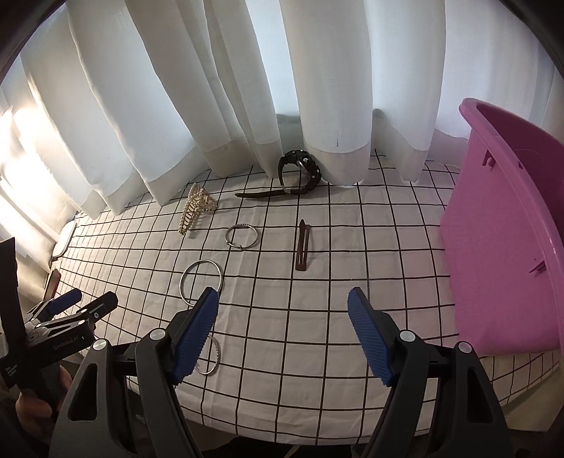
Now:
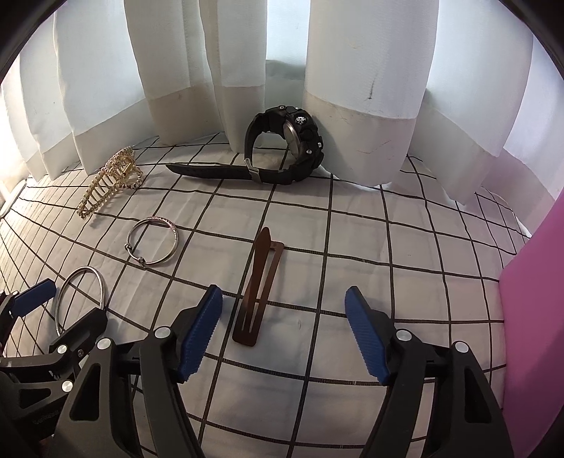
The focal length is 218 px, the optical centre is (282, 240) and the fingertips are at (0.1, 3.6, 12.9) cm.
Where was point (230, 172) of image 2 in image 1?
[273, 193]
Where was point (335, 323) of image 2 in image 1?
[339, 254]
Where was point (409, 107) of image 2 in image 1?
[361, 140]
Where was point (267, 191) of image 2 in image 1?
[295, 199]
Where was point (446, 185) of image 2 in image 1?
[400, 172]
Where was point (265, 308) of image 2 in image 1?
[307, 254]
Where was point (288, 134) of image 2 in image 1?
[300, 166]
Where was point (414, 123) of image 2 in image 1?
[368, 145]
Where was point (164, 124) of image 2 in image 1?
[217, 165]
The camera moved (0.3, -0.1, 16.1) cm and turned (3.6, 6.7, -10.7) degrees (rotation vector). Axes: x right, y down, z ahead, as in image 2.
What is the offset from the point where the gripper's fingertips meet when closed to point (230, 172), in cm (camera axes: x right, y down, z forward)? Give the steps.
Match in image 1: (273, 193)
Lens distortion: small
Without the rotation = (273, 193) rotated by (-3.6, -6.7, 10.7) degrees = (255, 204)
Shift in y = 204 - 172 = 32 px
Pixels from centre = 204 - 240 = -36 px
Depth = (focal length * move down - pixels from centre * move ahead) / shift = (218 * (-0.1) - (-36) * 16.1) / 32 = (-21.8 - (-579.6)) / 32 = 557.8 / 32 = 17.4 cm
Right of the camera ≈ -4.4 cm
Down from the camera ≈ -5.7 cm
Offset = (right, down, depth) - fingertips = (-4.4, -5.7, 17.4) - (0.1, 3.6, 12.9) = (-4.5, -9.3, 4.5) cm
Would the fingertips close on that exact spot? no
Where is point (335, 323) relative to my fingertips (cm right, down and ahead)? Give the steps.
Match in image 1: (339, 254)
Lens distortion: too large to triangulate
Depth by eye ≈ 11.3 cm
Right of the camera ≈ 3.0 cm
Down from the camera ≈ 4.6 cm
Offset = (right, down, depth) - fingertips = (3.0, 4.6, 11.3) - (0.1, 3.6, 12.9) = (2.9, 1.0, -1.6) cm
Would the fingertips close on that exact spot? maybe
